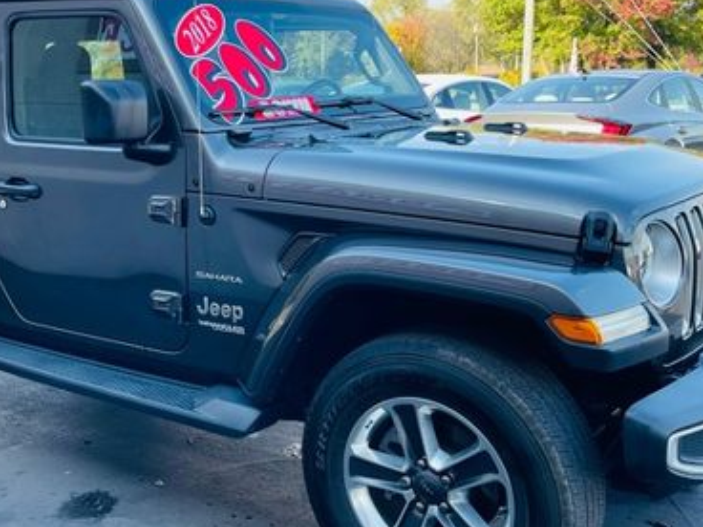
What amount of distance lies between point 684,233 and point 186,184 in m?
1.54

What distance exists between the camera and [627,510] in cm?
368

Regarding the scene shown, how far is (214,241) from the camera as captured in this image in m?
3.11

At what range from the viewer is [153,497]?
3.68 m

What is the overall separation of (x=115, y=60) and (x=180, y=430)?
181cm

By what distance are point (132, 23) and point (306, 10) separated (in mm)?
878

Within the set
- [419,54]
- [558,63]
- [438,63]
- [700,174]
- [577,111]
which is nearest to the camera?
[700,174]

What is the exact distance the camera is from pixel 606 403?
288 cm

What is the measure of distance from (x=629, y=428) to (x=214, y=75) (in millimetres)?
1771

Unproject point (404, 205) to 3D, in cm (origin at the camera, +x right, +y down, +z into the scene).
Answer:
(15, -17, 275)

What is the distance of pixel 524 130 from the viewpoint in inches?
149

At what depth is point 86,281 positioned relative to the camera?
3.47m

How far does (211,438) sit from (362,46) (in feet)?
6.07

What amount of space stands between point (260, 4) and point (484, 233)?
1561 millimetres

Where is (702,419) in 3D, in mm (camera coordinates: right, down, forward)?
(889, 397, 2515)

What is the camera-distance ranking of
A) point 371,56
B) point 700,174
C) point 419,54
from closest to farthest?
point 700,174 < point 371,56 < point 419,54

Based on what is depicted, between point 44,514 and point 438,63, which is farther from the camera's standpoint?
point 438,63

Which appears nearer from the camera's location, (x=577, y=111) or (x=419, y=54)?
(x=577, y=111)

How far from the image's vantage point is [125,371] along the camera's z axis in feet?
11.5

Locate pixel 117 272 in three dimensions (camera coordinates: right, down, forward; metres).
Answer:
(-0.83, 0.03, 3.38)

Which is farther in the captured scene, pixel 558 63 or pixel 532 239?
pixel 558 63

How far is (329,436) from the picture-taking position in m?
2.87

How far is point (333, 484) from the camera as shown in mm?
2900
